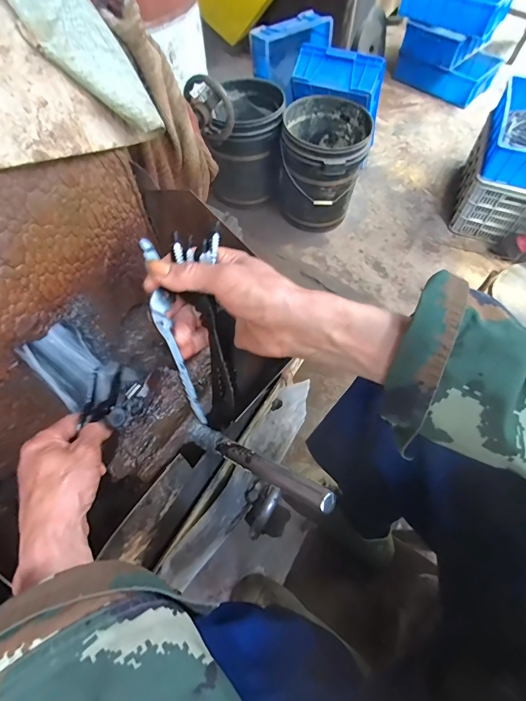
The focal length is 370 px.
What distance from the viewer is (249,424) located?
1.660 feet

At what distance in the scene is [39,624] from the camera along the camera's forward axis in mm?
214

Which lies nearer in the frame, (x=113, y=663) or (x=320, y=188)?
(x=113, y=663)

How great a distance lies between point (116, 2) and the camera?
43.3 centimetres

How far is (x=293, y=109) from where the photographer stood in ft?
5.333

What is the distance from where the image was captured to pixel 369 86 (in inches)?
61.25

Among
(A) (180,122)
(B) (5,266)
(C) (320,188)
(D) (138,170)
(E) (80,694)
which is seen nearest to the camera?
(E) (80,694)

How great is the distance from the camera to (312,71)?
5.152ft

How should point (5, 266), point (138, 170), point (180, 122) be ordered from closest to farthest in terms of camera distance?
point (5, 266) < point (138, 170) < point (180, 122)

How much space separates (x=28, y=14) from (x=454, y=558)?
672 millimetres

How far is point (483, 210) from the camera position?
5.556 ft

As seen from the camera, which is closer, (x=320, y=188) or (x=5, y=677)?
(x=5, y=677)

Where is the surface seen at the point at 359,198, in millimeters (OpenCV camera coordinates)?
(509, -799, 1941)

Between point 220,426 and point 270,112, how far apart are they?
175.6cm

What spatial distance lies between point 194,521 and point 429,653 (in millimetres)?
268

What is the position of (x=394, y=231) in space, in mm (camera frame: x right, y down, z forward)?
(651, -588, 1831)

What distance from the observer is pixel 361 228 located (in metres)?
1.859

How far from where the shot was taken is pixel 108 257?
540mm

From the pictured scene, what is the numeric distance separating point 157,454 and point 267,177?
63.73 inches

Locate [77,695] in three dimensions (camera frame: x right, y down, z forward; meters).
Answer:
(-0.100, 0.186, 0.200)

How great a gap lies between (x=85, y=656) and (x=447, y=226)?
2.080m

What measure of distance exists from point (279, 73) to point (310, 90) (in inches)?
16.17
